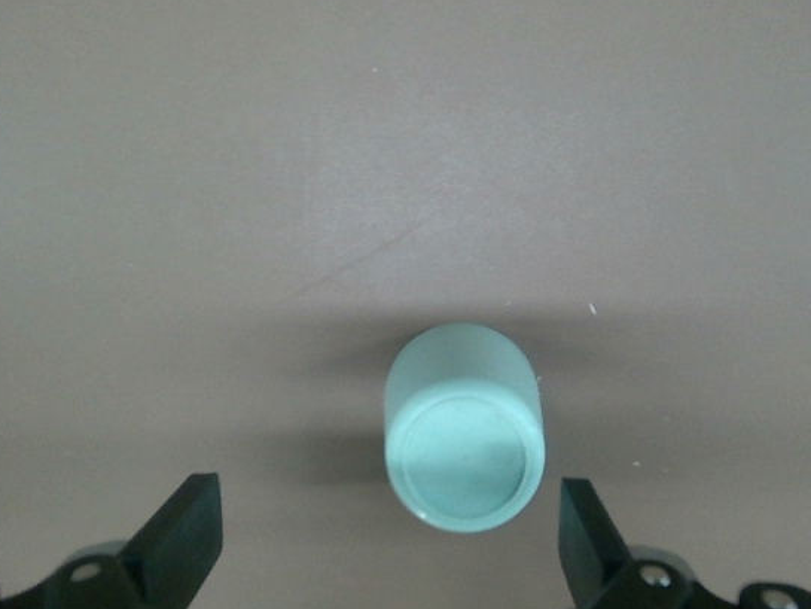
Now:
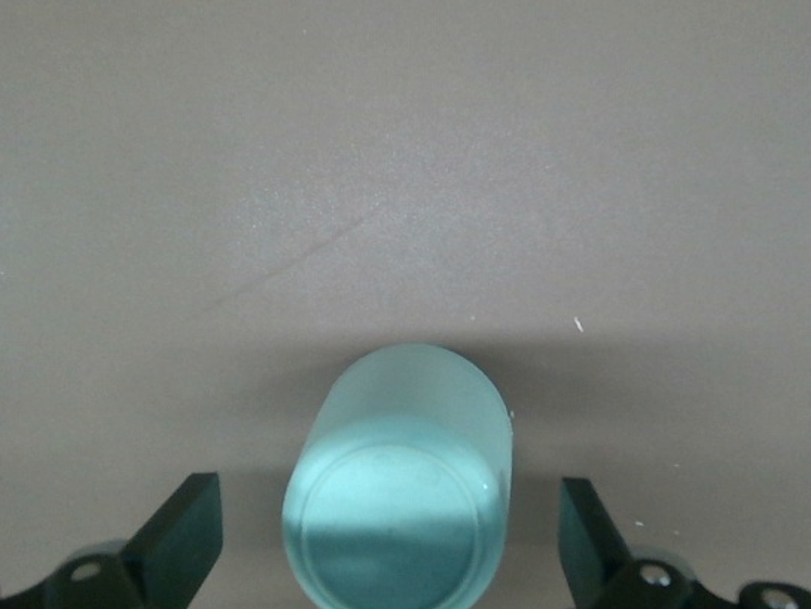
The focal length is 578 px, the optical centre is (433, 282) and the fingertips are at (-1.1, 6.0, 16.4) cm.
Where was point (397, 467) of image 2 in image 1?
[470, 414]
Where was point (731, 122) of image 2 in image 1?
[719, 146]
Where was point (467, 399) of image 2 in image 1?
[513, 367]
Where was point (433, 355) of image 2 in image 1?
[482, 332]
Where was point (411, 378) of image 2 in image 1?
[469, 351]
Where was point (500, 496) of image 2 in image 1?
[541, 435]
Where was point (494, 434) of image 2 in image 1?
[532, 392]
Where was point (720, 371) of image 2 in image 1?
[704, 346]
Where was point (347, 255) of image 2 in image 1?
[409, 252]
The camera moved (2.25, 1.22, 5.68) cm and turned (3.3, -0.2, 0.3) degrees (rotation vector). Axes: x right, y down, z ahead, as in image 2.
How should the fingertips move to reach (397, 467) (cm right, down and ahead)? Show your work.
Same point in image 1: (470, 414)
Lens distortion: small
With the camera's turn undone = (470, 414) rotated by (-3.3, 0.2, -0.3) degrees = (473, 449)
Parallax in x = 473 − 397 = 76 px
Pixels from centre = 473 − 433 = 40 px
Depth = (focal length × move right − pixels from centre × move ahead) ÷ parallax = (578 × 2.25 − 40 × 5.68) ÷ 76 = (1300.5 − 227.2) ÷ 76 = 1073.3 ÷ 76 = 14.1 cm
Right of the camera = (x − centre x) × depth ÷ focal length = (397 − 433) × 14.1 ÷ 578 = -0.9 cm
Down from the camera = (y − centre y) × depth ÷ focal length = (467 − 282) × 14.1 ÷ 578 = 4.5 cm
Offset = (right, down, depth) − fingertips = (-0.9, 4.5, 14.1) − (-1.1, 6.0, 16.4) = (0.2, -1.5, -2.3) cm
Is that point where the fingertips would close? maybe
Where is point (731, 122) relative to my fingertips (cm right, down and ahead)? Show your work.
Same point in image 1: (719, 146)
Lens distortion: small
With the camera's turn undone = (719, 146) rotated by (-3.3, 0.2, -0.3) degrees = (717, 179)
Parallax in y = 179 − 122 = 57 px
Pixels from centre = 179 − 282 = -103 px
Depth = (focal length × move down − pixels from centre × move ahead) ÷ parallax = (578 × 1.22 − (-103) × 5.68) ÷ 57 = (705.16 − (-585.04)) ÷ 57 = 1290.2 ÷ 57 = 22.6 cm
Right of the camera ≈ 11.8 cm
Down from the camera ≈ -6.3 cm
Offset = (right, down, depth) − fingertips = (11.8, -6.3, 22.6) − (-1.1, 6.0, 16.4) = (12.9, -12.3, 6.2) cm
Is that point where the fingertips would close? no
